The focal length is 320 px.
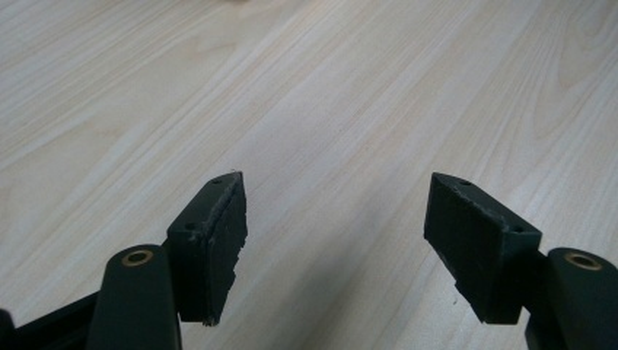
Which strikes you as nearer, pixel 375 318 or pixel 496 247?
pixel 496 247

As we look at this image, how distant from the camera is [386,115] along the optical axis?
17.0cm

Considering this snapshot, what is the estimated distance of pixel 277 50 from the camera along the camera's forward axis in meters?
0.187

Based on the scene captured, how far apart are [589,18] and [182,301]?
0.282 meters

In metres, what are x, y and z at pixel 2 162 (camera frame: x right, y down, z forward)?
(-0.150, -0.006, 0.153)

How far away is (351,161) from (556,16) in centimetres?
17.6

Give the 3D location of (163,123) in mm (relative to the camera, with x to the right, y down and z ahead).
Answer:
(-76, -27, 165)

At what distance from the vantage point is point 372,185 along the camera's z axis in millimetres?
154

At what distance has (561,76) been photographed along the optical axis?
0.184m

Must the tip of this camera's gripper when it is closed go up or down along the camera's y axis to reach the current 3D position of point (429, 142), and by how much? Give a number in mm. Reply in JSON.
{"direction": "up", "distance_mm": 25}

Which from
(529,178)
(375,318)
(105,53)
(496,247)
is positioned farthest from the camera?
(105,53)

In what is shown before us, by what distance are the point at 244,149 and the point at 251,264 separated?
0.187ft

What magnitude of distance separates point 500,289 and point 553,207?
0.108 metres

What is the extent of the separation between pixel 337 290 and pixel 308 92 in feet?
0.342

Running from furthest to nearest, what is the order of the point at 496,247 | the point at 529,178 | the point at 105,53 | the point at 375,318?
the point at 105,53
the point at 529,178
the point at 375,318
the point at 496,247

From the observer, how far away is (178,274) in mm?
64

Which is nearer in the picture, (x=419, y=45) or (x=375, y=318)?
(x=375, y=318)

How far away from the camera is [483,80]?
18.2cm

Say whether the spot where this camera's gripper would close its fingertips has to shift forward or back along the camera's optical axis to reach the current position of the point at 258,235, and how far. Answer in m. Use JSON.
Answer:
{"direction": "forward", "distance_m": 0.029}

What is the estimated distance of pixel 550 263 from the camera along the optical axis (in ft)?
0.217

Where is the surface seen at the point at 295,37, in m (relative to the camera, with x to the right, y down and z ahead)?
(-0.009, -0.084, 0.192)

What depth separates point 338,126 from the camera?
0.548 ft

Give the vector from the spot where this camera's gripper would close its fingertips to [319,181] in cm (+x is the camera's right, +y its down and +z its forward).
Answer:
(-0.4, -0.4, 4.0)

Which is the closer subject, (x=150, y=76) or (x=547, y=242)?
(x=547, y=242)

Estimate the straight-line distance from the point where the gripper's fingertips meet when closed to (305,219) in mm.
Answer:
37

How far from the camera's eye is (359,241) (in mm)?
142

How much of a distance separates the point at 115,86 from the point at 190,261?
153 millimetres
